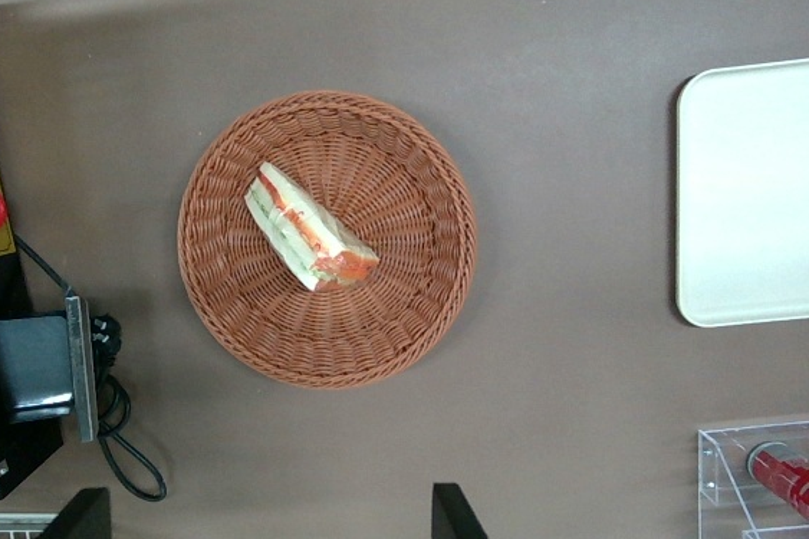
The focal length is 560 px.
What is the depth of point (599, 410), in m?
0.62
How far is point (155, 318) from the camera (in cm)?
62.2
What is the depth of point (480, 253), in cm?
59.5
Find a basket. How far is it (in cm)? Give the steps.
Pixel: (367, 161)
Edge pixels: (178, 239), (474, 239)
Span in pixels = 474 - 178 = 296 px
Actual span ≈ 28.9 cm
Distance = focal length × actual span / span in pixels = 560 × 28.9 / 296 = 54.7 cm
